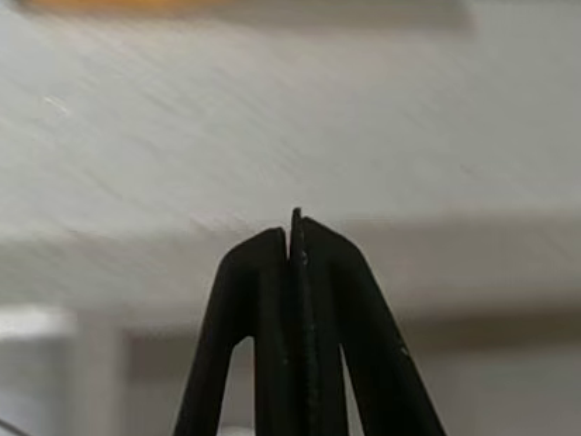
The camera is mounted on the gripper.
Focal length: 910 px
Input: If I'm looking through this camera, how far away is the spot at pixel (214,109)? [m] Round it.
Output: 0.32 m
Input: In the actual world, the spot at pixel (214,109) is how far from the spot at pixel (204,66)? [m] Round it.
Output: 0.02 m
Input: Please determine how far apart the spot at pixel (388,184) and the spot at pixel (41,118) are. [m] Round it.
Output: 0.12 m
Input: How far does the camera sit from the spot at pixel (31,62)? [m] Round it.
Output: 0.32 m
